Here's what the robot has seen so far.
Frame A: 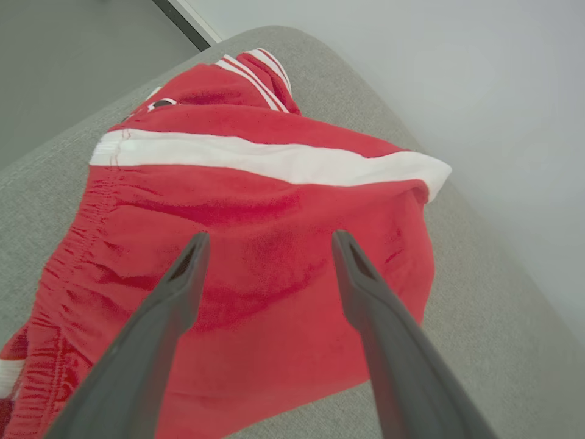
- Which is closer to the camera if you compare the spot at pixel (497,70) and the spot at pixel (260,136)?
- The spot at pixel (260,136)
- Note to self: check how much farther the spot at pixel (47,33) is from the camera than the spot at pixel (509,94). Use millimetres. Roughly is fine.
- 149 mm
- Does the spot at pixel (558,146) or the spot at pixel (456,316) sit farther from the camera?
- The spot at pixel (558,146)
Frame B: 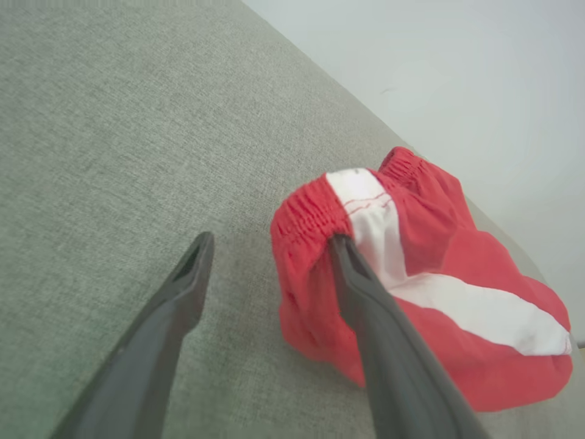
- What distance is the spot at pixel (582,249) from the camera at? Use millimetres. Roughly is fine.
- 792 mm
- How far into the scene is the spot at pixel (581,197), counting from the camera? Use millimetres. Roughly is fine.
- 695 mm
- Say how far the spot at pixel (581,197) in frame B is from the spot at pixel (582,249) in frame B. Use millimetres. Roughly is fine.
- 187 mm
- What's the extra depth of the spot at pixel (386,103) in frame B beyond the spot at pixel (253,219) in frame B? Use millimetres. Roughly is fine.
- 443 mm
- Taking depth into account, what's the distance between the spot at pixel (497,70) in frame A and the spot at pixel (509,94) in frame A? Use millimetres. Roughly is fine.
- 38 mm
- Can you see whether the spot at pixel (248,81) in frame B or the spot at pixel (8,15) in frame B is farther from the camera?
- The spot at pixel (248,81) in frame B
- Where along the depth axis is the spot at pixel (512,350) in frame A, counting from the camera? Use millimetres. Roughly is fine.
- 322 mm
